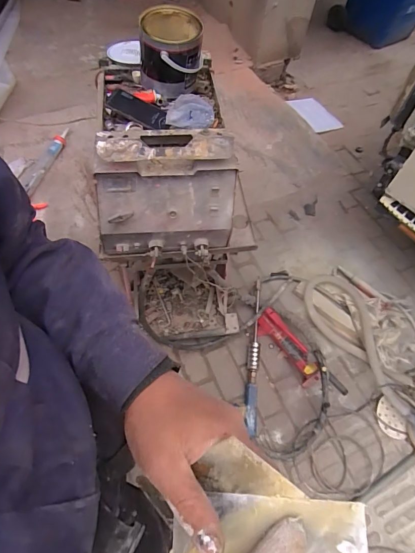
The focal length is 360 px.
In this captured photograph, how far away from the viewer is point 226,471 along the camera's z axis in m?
0.301

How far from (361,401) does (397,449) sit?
17.2 cm

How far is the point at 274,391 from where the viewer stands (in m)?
1.466

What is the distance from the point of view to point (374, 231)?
1808mm

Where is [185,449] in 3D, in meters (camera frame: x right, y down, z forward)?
(-0.018, 0.130, 0.297)

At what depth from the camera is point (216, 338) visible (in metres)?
1.465

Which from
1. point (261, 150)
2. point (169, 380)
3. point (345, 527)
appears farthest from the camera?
point (261, 150)

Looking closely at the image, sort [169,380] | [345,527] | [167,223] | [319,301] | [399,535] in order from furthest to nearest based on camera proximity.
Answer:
[319,301], [399,535], [167,223], [169,380], [345,527]

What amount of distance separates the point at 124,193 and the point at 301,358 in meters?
0.946

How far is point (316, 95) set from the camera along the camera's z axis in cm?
231.0

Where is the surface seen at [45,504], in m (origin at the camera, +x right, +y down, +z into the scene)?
(-0.109, 0.149, 0.254)

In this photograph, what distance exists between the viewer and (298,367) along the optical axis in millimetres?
1456

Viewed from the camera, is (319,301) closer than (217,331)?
No

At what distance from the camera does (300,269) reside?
1.709 meters

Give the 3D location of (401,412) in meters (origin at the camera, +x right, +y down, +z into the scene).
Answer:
(0.684, 0.468, 1.410)

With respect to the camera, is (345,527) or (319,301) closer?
(345,527)

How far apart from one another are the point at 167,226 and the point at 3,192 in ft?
2.060

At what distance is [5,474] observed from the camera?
24.6cm

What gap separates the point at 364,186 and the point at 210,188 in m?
1.423

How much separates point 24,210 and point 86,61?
233.5cm

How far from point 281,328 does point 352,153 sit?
124.6 centimetres

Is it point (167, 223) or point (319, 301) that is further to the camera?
point (319, 301)

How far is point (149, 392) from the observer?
1.082ft
